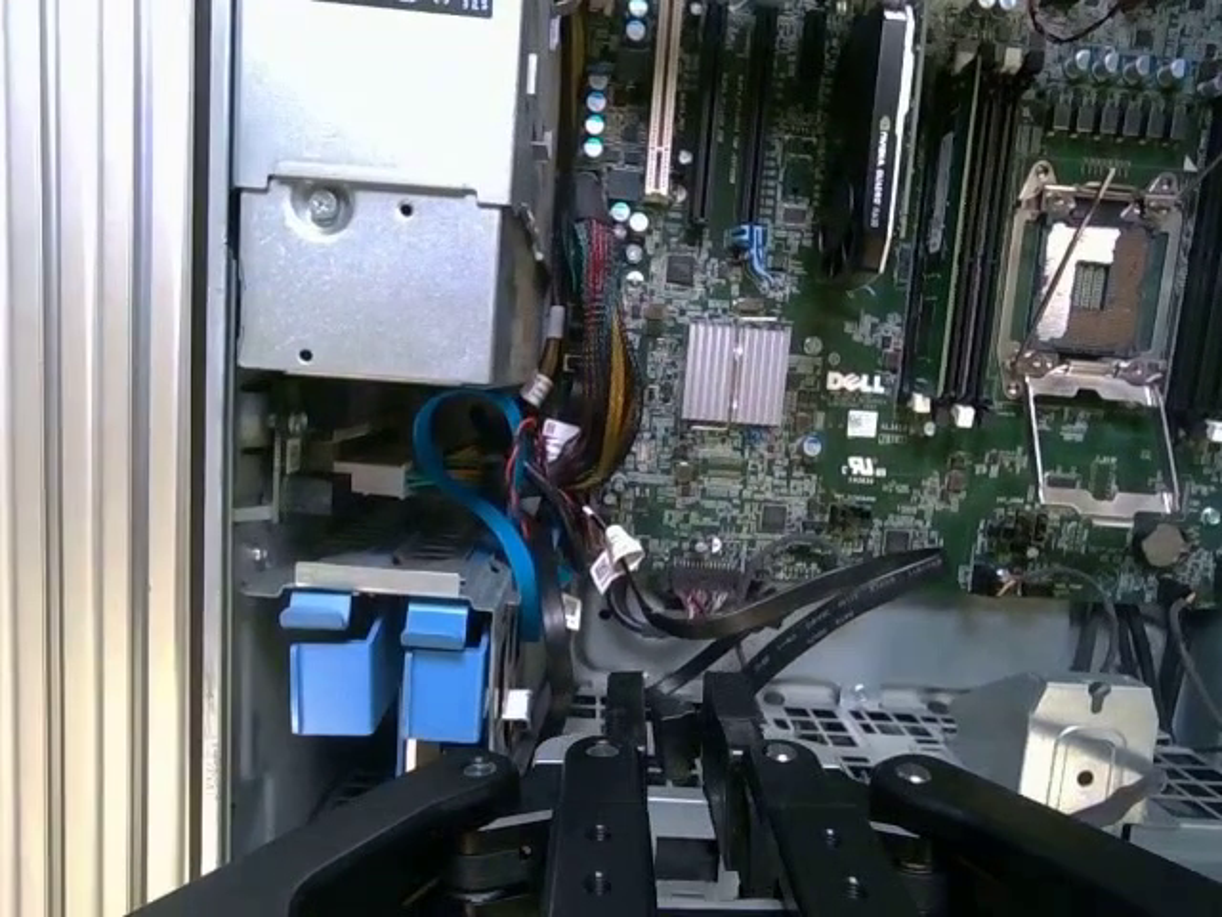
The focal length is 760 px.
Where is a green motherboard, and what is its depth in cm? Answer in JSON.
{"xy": [802, 440], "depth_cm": 33.1}
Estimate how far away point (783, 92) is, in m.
0.314
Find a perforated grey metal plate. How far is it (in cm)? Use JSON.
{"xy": [841, 726], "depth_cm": 33.8}
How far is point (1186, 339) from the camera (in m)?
0.330
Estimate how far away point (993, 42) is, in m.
0.305
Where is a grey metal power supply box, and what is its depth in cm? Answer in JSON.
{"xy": [384, 191], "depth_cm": 17.9}
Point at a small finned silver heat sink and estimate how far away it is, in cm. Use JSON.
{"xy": [739, 369], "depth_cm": 32.2}
